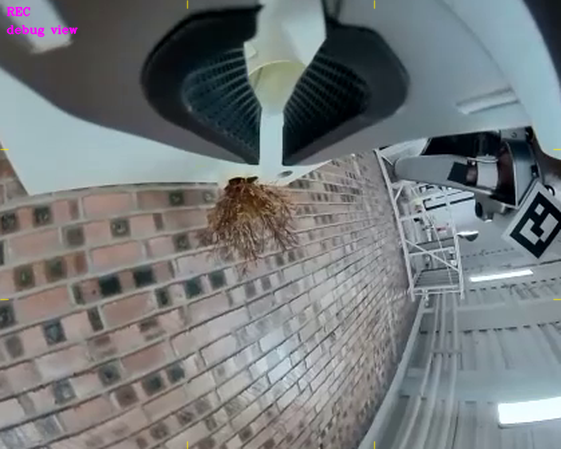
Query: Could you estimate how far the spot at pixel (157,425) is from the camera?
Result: 27.6 centimeters or so.
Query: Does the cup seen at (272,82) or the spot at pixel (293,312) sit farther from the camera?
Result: The spot at pixel (293,312) is farther.
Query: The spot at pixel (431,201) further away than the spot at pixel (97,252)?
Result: Yes
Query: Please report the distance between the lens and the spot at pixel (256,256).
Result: It's roughly 64.4 centimeters from the lens.
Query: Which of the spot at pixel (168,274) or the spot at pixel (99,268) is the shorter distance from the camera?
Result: That would be the spot at pixel (99,268).
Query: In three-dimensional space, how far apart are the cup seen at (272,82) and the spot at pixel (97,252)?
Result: Estimated: 47.0 centimeters.
